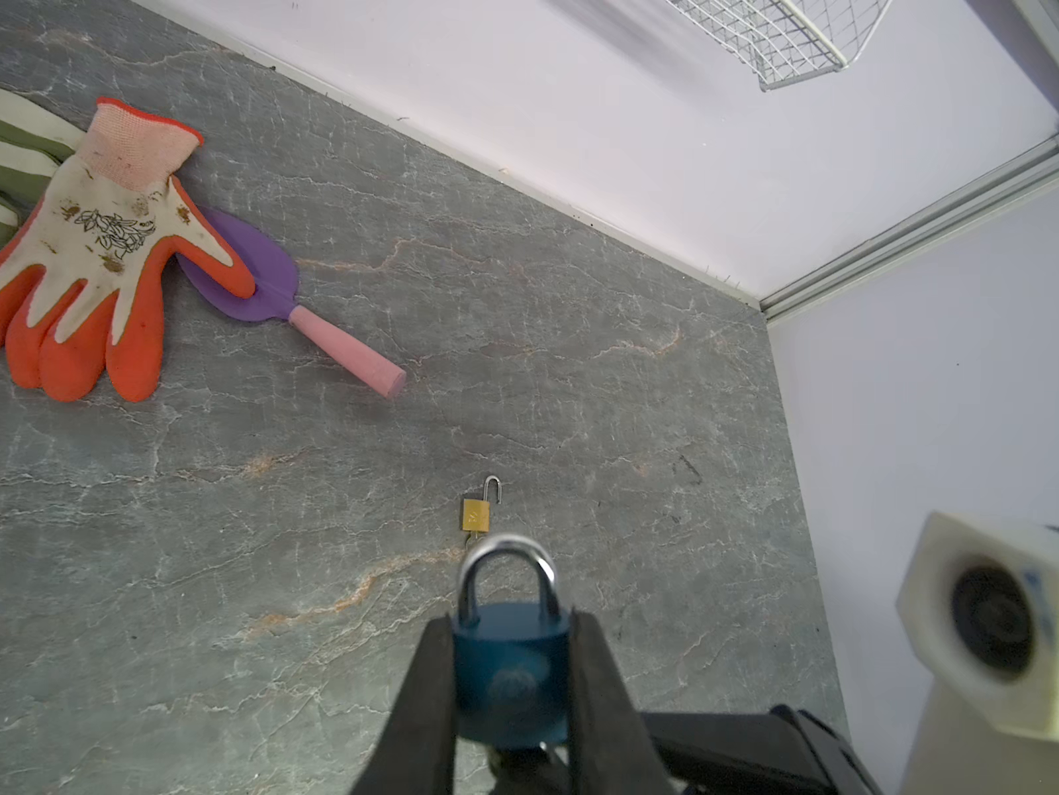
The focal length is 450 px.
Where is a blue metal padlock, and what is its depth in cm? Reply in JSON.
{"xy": [508, 636], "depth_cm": 8.3}
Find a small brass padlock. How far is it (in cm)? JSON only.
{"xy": [473, 506], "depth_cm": 38.5}
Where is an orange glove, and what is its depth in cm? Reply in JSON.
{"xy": [71, 283], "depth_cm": 28.9}
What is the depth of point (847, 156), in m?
0.547
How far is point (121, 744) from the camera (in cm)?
25.1
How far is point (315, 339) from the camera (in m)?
0.361
